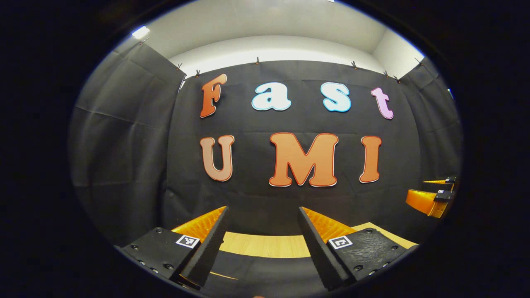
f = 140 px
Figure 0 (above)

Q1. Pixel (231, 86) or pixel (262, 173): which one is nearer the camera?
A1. pixel (262, 173)

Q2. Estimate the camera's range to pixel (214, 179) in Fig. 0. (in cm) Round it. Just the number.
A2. 86

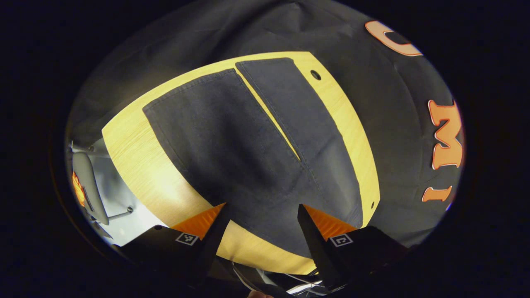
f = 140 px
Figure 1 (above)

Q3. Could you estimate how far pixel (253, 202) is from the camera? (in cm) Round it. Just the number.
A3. 24

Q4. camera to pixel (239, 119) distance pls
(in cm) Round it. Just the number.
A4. 25

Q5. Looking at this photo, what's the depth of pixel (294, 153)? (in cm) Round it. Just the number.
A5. 30

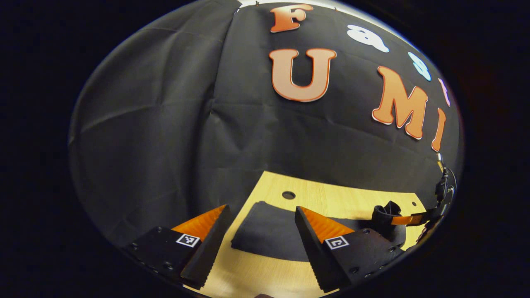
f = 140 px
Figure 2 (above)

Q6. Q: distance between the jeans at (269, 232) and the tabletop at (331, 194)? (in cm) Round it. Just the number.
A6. 33

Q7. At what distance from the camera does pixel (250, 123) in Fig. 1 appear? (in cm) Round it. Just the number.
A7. 26

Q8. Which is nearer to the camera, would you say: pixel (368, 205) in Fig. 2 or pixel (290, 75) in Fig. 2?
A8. pixel (368, 205) in Fig. 2

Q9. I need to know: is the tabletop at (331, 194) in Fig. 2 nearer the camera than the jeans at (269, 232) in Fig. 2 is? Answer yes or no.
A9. No

